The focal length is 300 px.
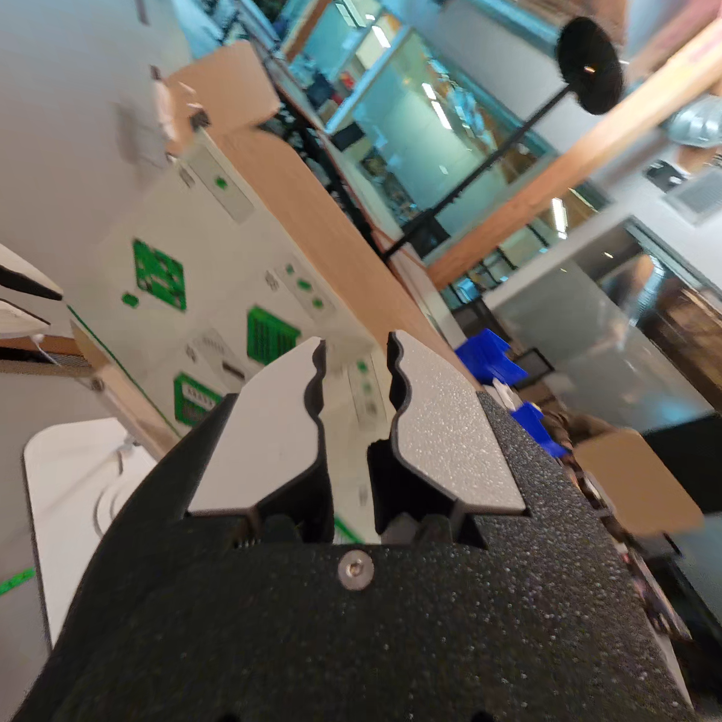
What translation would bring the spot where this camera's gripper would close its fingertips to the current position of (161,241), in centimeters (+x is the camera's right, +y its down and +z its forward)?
(-14.7, -8.0, 8.2)

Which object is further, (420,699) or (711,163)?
(711,163)

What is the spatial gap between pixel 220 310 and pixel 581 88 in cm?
197.2

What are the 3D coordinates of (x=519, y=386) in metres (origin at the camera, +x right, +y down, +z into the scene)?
(1.226, 0.199, 2.343)

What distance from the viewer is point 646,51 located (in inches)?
75.35

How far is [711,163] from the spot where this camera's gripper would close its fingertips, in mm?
4221

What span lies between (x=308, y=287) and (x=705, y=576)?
3937mm

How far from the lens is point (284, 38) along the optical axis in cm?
456.1

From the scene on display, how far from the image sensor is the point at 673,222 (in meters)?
2.724

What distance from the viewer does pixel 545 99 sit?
351.2 centimetres

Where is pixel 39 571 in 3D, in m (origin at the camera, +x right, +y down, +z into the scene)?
(-0.284, 0.186, 0.268)

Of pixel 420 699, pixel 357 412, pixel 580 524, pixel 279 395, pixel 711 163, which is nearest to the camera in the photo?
pixel 420 699

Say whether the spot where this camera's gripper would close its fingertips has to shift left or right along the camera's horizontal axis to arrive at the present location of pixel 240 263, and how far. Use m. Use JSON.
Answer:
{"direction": "left", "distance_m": 0.087}

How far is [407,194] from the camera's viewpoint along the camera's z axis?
4612mm

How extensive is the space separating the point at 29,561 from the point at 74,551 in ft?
0.094

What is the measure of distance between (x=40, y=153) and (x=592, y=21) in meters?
1.794

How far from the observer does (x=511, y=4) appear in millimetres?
2954

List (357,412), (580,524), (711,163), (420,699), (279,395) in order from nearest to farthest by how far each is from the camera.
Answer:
(420,699) < (580,524) < (279,395) < (357,412) < (711,163)

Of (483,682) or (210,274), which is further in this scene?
(210,274)

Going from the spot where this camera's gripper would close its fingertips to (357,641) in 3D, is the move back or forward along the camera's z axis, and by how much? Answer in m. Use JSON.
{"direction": "back", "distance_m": 0.102}

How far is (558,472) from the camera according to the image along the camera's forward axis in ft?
0.229

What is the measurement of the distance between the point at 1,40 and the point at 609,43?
5.809 feet

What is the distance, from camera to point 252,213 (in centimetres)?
21.7

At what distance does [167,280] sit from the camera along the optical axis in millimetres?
230

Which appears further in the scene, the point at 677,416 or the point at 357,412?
the point at 677,416

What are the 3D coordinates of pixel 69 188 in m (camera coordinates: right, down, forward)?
(-0.438, -0.260, 0.455)

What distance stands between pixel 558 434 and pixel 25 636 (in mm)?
2015
